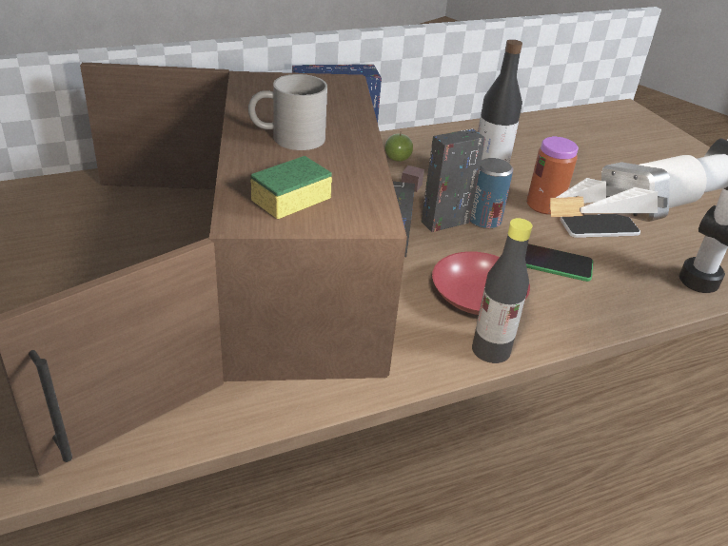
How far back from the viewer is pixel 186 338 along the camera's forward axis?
36.28 inches

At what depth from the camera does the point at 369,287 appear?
94.7 centimetres

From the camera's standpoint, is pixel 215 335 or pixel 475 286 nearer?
pixel 215 335

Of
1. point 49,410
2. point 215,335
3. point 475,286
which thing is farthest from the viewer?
point 475,286

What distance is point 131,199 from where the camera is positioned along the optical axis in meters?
1.38

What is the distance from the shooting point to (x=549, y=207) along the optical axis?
143.0 cm

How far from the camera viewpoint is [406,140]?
1.55 meters

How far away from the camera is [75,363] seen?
0.83 metres

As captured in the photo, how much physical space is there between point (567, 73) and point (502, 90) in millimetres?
521

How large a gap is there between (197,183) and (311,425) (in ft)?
2.10

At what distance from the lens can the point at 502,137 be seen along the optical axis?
1427mm

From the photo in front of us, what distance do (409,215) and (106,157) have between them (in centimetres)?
59.3

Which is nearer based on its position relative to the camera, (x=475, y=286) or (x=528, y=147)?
(x=475, y=286)

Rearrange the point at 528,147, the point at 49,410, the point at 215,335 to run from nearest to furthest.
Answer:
the point at 49,410, the point at 215,335, the point at 528,147

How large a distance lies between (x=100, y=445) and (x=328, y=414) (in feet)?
0.97

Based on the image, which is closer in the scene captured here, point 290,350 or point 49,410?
point 49,410

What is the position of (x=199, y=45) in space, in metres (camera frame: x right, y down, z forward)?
(-0.318, -0.441, 1.404)

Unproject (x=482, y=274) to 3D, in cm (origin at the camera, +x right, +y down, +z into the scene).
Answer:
(20.4, 0.2, 125.3)

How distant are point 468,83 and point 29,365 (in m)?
1.24

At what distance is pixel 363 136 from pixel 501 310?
0.34 metres

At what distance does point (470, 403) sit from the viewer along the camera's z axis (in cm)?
217.5

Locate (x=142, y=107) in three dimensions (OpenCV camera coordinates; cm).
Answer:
(-40.3, -30.0, 132.0)

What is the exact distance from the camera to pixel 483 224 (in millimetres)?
1378
